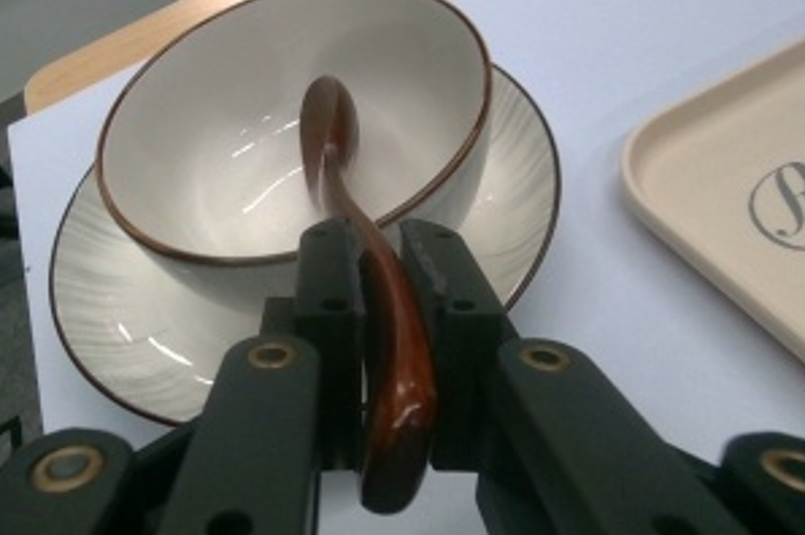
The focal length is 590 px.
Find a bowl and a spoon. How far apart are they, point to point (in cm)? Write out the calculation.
Bowl: pixel (201, 185), depth ≈ 20.4 cm
Spoon: pixel (401, 376), depth ≈ 8.4 cm
Gap in the image plane ≈ 7.4 cm
Depth gap = 20.4 − 8.4 = 12.0 cm
Straight-line distance = √(gap in the image plane² + depth gap²) = √(7.4² + 12.0²) = 14.1 cm
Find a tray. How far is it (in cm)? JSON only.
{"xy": [765, 168], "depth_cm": 19.7}
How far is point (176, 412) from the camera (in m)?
0.176
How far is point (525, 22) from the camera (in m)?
0.279
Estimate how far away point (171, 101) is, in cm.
19.6
